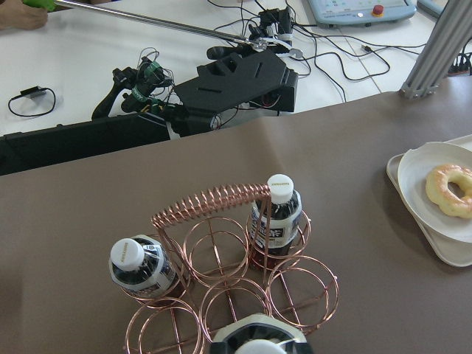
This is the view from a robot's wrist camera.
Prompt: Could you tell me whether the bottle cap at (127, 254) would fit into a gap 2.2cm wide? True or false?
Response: false

